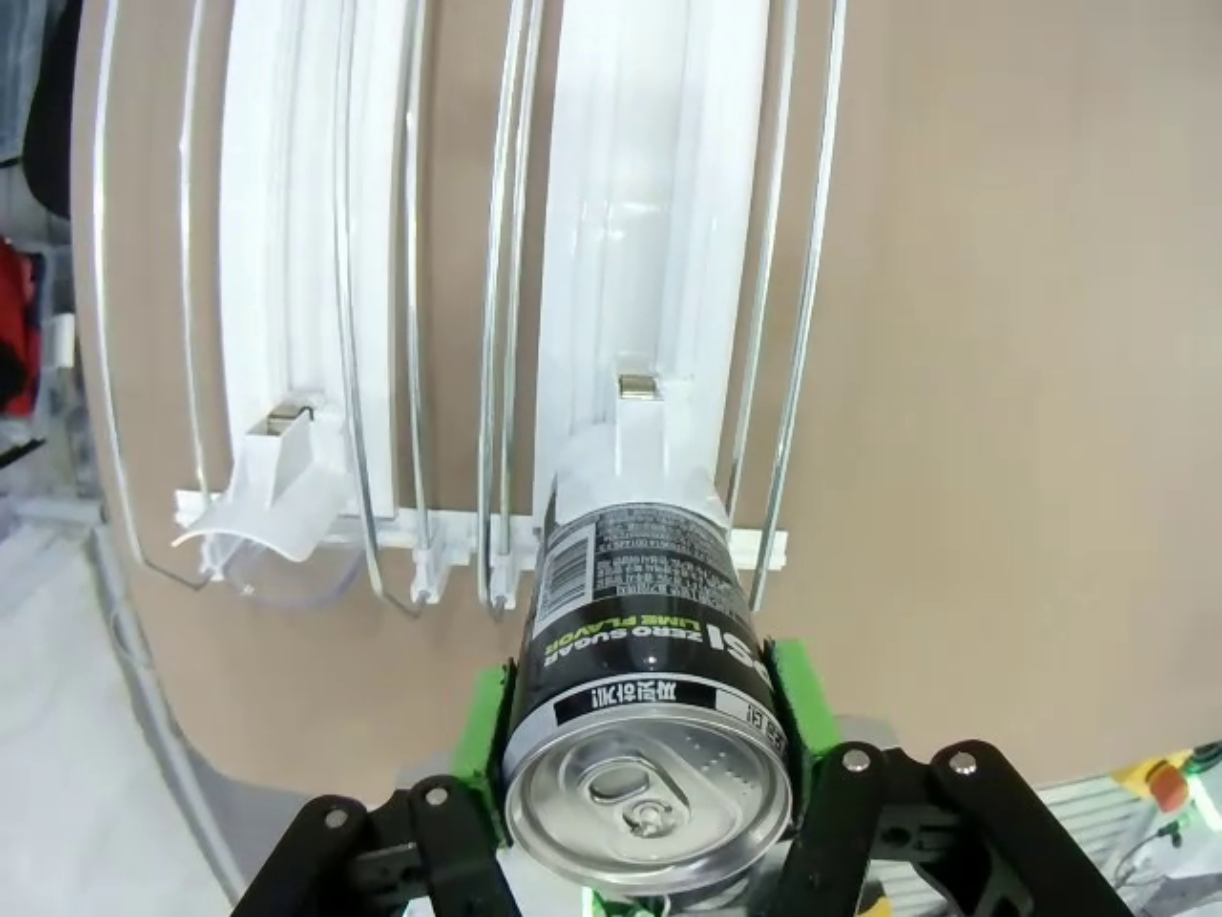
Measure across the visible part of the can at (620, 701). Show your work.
True span ≈ 4.7 cm
Edge pixels: (513, 710), (772, 689)
Span in pixels = √((772 − 513)² + (710 − 689)²) = 260 px
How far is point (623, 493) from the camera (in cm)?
17.1
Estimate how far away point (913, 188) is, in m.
0.21
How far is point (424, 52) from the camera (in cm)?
18.8
